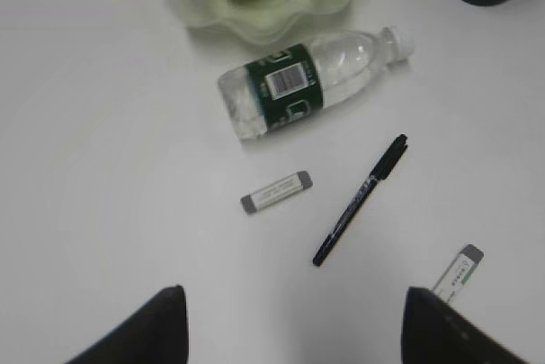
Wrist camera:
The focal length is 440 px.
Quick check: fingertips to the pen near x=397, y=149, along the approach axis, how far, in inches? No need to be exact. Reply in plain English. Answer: The fingertips would draw level with the pen near x=397, y=149 after a forward move of 11 in.
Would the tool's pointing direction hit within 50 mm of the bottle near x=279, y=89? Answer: Yep
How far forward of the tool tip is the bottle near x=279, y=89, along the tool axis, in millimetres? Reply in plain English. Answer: The along-axis distance from the fingertips to the bottle near x=279, y=89 works out to 271 mm.
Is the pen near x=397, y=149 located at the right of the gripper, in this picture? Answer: Yep
